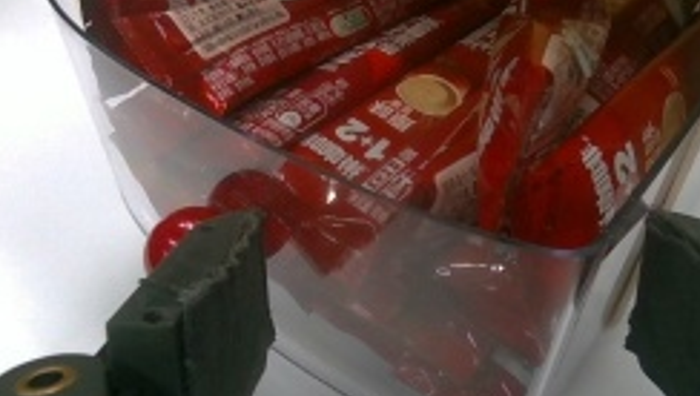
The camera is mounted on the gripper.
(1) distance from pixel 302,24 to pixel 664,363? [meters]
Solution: 0.113m
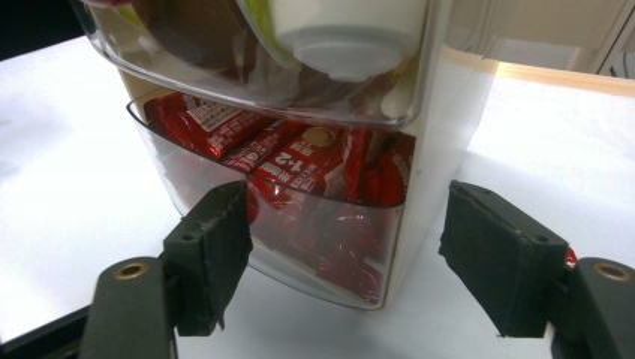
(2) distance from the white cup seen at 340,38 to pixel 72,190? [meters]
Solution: 0.233m
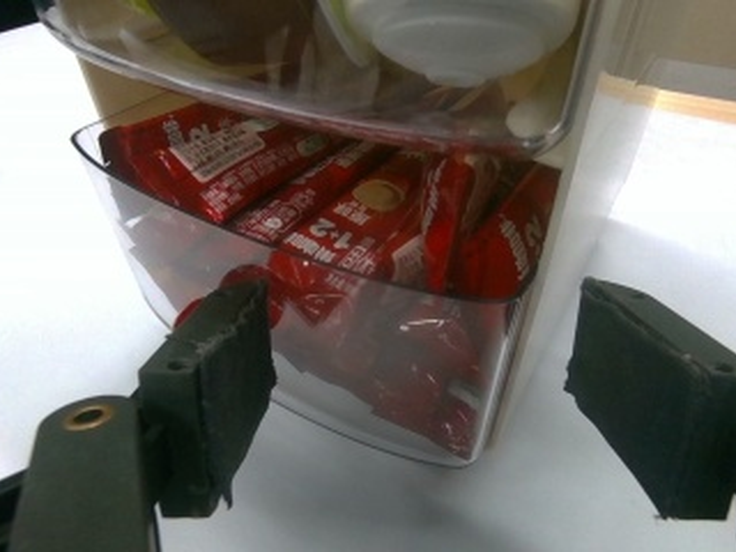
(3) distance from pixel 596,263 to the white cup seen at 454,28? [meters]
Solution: 0.168m
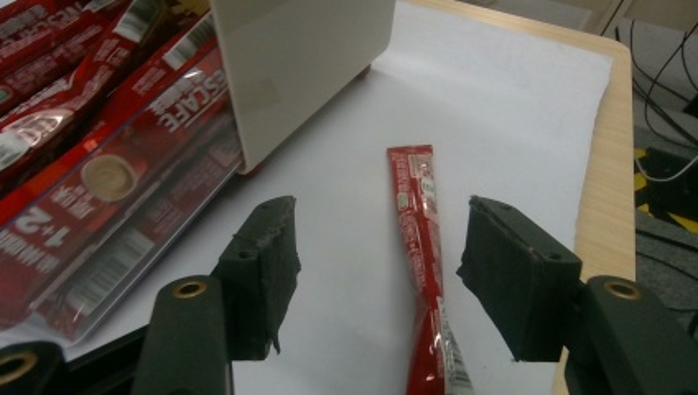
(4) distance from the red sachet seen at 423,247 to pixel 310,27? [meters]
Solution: 0.114m
